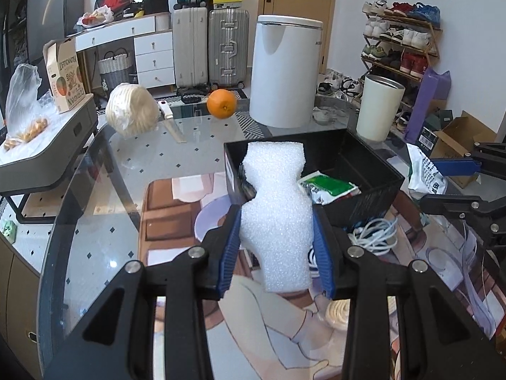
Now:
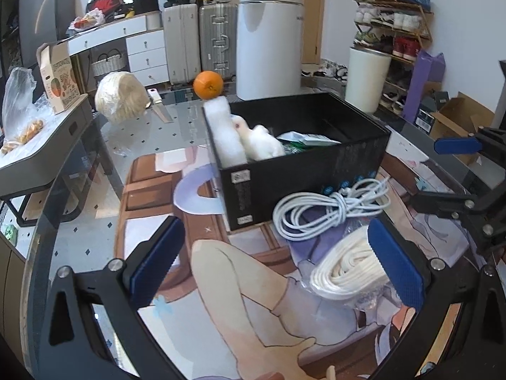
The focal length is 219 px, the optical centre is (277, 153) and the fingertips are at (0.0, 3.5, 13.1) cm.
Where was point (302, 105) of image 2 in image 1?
[324, 143]
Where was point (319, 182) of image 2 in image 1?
[336, 225]
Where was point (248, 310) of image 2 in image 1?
[271, 338]
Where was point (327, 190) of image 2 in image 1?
[343, 231]
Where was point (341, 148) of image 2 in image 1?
[360, 198]
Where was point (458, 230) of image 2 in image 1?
[455, 264]
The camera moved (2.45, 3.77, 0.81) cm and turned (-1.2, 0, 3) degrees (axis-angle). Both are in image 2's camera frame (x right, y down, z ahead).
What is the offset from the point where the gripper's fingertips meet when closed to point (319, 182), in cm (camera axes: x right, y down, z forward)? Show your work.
Same point in image 1: (336, 225)
Lens distortion: too large to triangulate
Estimated depth ~ 20.0 cm
Right of the camera = (x - centre x) * depth / focal length = (319 - 277) * 20.0 / 219 = 3.8 cm
Down from the camera = (y - centre y) * depth / focal length = (182 - 153) * 20.0 / 219 = 2.6 cm
Offset = (right, down, depth) - fingertips = (3.8, 2.6, 20.0) - (0.0, 3.5, 13.1) = (3.8, -0.9, 6.9) cm
Would the fingertips close on that exact spot? no
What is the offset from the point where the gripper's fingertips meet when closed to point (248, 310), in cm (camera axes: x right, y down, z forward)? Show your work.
Same point in image 1: (271, 338)
Lens distortion: too large to triangulate
Estimated depth ~ 13.1 cm
Right of the camera ~ -2.1 cm
Down from the camera ~ 11.6 cm
Offset = (right, down, depth) - fingertips = (-2.1, 11.6, 13.1) - (0.0, 3.5, 13.1) = (-2.1, 8.1, 0.0) cm
Would the fingertips close on that exact spot? no
